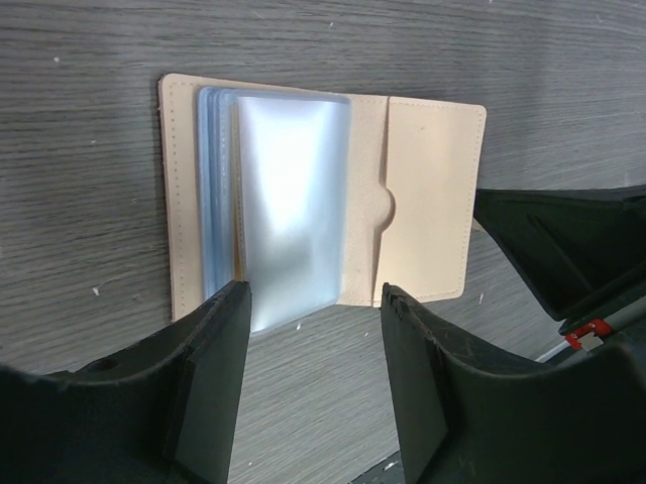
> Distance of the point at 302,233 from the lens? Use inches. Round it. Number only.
7
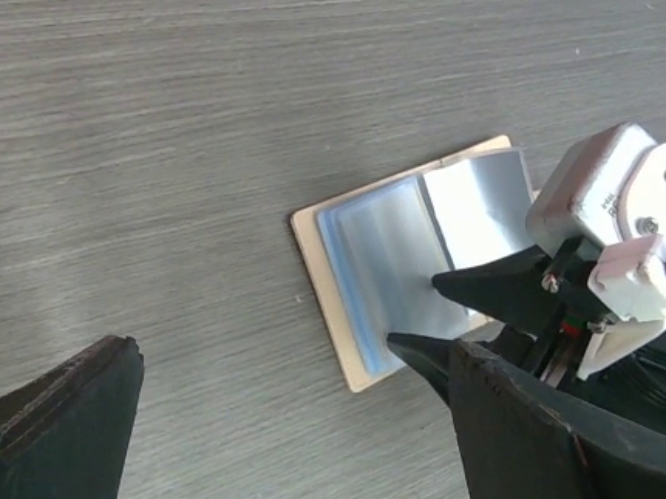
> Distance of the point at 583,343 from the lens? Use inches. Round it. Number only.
8
